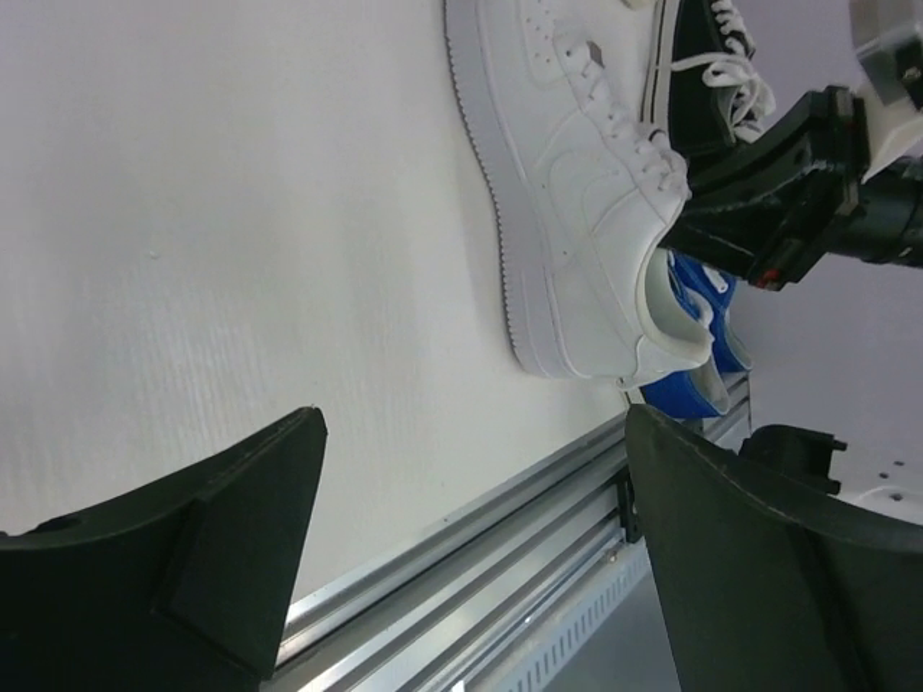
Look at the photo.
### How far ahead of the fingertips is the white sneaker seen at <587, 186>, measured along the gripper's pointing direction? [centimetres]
Approximately 19.2 centimetres.

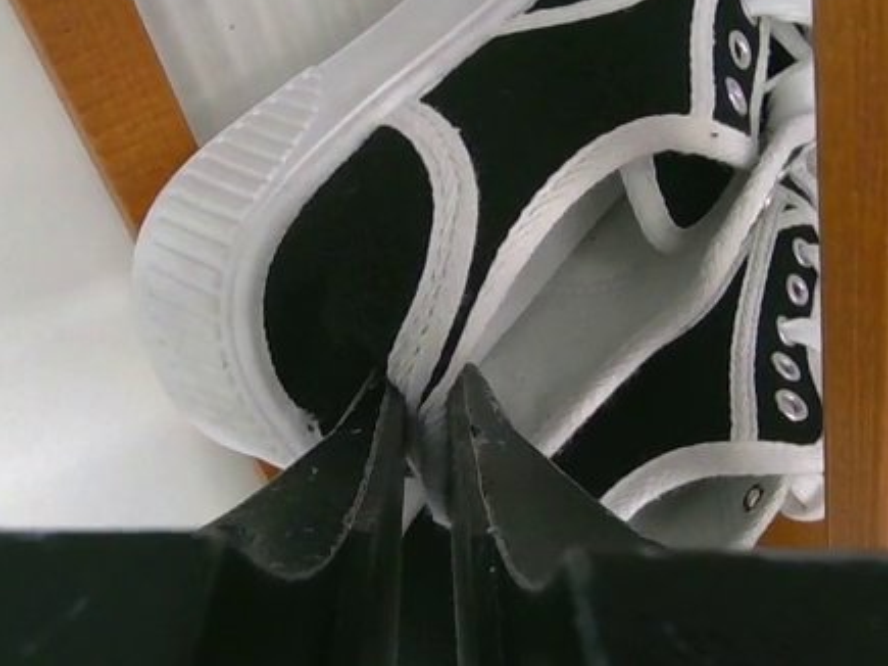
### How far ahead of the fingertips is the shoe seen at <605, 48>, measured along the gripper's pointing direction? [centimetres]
Approximately 5.1 centimetres.

